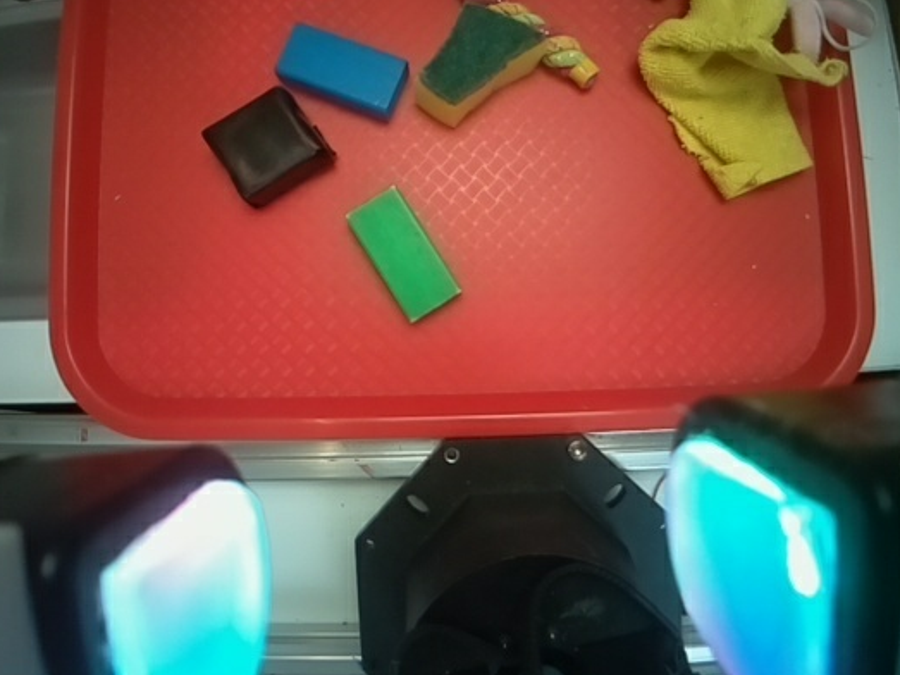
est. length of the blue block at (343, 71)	6 centimetres
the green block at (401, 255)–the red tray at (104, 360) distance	16 centimetres
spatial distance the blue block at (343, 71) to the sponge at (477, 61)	7 centimetres
